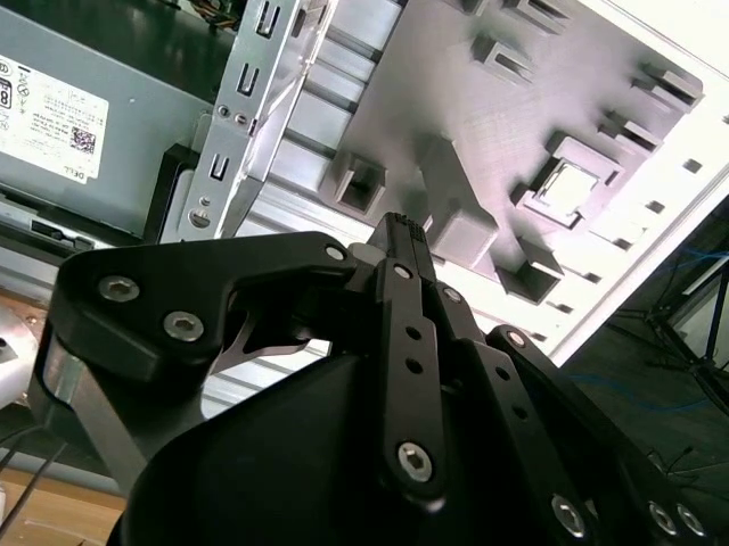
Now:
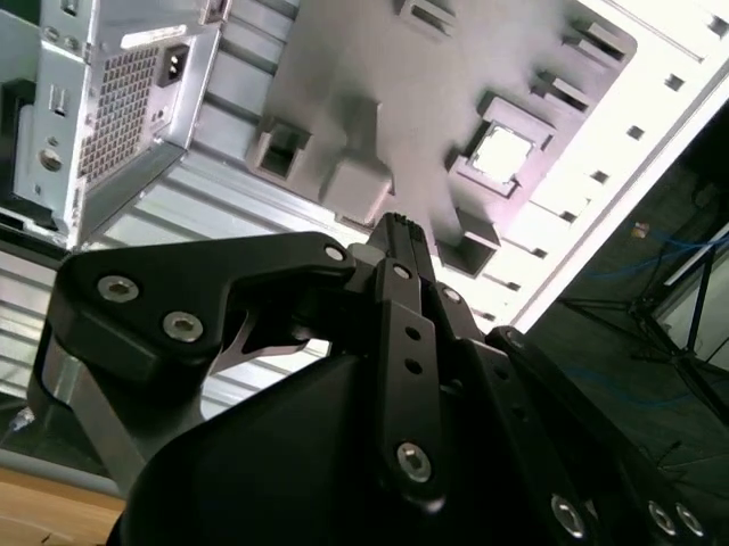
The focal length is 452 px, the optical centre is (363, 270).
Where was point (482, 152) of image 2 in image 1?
[549, 187]
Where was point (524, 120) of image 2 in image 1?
[592, 157]
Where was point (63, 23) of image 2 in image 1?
[236, 102]
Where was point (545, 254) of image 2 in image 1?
[598, 279]
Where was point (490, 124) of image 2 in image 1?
[559, 161]
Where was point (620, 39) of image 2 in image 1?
[689, 83]
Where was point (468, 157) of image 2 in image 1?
[536, 191]
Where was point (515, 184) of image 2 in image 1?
[578, 216]
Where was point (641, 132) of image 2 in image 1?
[699, 166]
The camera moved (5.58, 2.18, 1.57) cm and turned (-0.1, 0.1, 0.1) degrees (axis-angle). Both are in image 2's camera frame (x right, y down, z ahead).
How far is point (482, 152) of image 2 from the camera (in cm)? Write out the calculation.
In image 1: (549, 187)
Lens distortion: small
With the camera's turn undone = (549, 187) rotated by (0.1, -0.1, -0.1) degrees = (548, 186)
Shift in x = 548 − 482 = 66 px
Pixels from centre = 548 − 363 = 185 px
Depth = (focal length × move right − pixels from centre × move ahead) / shift = (452 × 5.58 − 185 × 1.57) / 66 = (2522.16 − 290.45) / 66 = 2231.71 / 66 = 33.8 cm
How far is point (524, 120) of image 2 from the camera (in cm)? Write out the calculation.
In image 1: (592, 157)
Lens distortion: small
With the camera's turn undone = (592, 157) rotated by (0.1, -0.1, -0.1) degrees = (591, 156)
Shift in x = 591 − 524 = 67 px
Pixels from centre = 591 − 363 = 228 px
Depth = (focal length × move right − pixels from centre × move ahead) / shift = (452 × 5.58 − 228 × 1.57) / 67 = (2522.16 − 357.96) / 67 = 2164.2 / 67 = 32.3 cm
